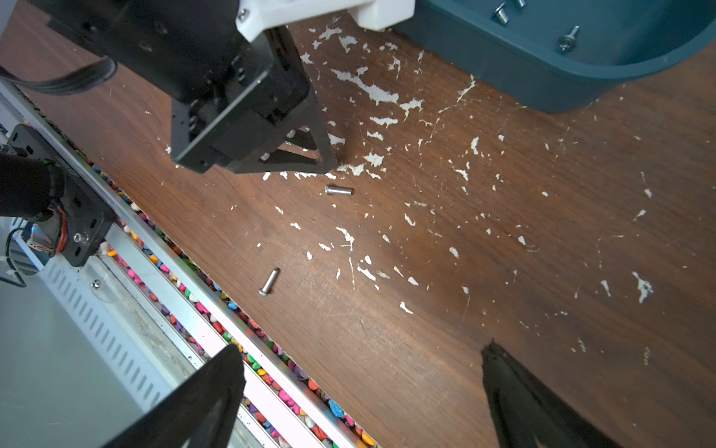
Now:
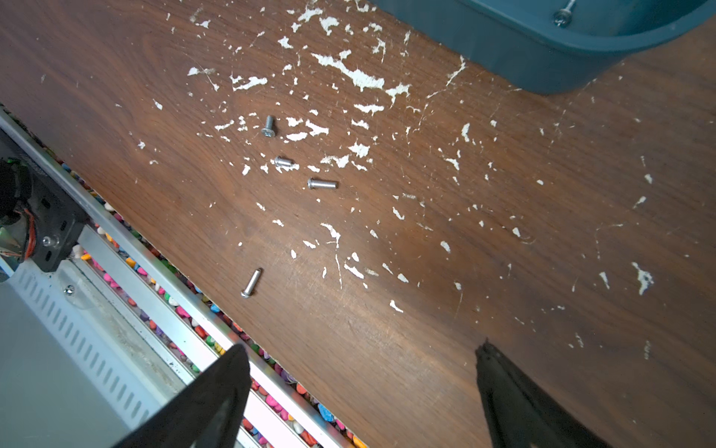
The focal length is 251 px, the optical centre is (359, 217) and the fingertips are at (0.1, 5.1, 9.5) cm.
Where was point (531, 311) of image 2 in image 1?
[535, 315]
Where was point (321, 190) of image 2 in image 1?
[337, 196]
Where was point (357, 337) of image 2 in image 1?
[368, 336]
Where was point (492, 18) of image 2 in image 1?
[501, 45]
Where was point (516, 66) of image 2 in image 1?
[522, 87]
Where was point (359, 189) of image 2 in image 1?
[373, 196]
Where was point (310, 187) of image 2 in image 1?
[327, 193]
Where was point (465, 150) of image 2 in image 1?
[474, 162]
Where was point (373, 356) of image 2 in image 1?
[383, 355]
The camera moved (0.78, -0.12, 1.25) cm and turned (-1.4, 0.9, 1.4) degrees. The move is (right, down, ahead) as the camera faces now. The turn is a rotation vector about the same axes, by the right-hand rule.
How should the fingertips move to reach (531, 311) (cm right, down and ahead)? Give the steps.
In image 1: (535, 315)
Lens distortion: small
With the camera's turn undone = (535, 315) rotated by (1.4, -0.9, -1.4) degrees = (530, 303)
Parallax in y = 303 − 311 = -8 px, too small to triangulate
Depth ≈ 17.0 cm
Right of the camera ≈ 11.6 cm
Down from the camera ≈ 5.9 cm
From the fingertips = (right, down, depth) − fingertips = (11.6, 5.9, 17.0) − (0.1, 5.1, 9.5) = (11.5, 0.8, 7.5) cm
Between the fingers? no
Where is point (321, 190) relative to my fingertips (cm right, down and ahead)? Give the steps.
In image 1: (337, 196)
Lens distortion: small, but non-square pixels can throw off triangulation
Depth ≈ 20.6 cm
Right of the camera = (x − centre x) × depth ÷ focal length = (321 − 359) × 20.6 ÷ 251 = -3.1 cm
Down from the camera = (y − centre y) × depth ÷ focal length = (190 − 217) × 20.6 ÷ 251 = -2.2 cm
From the fingertips = (right, down, depth) − fingertips = (-3.1, -2.2, 20.6) − (0.1, 5.1, 9.5) = (-3.2, -7.3, 11.1) cm
Between the fingers? no
